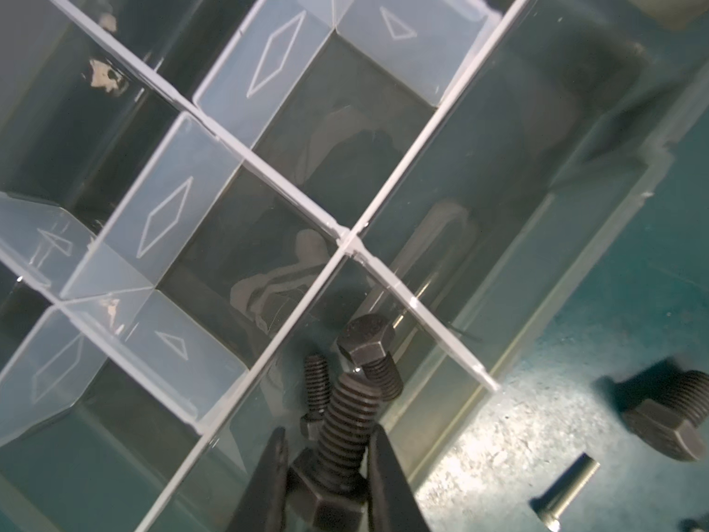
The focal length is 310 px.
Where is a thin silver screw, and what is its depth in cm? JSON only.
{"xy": [549, 512], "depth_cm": 14.2}
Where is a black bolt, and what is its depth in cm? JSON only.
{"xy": [350, 415], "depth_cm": 8.2}
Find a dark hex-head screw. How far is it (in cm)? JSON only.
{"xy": [664, 421], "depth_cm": 12.6}
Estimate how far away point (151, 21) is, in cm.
14.7
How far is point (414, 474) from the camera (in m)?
0.103
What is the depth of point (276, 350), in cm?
10.6
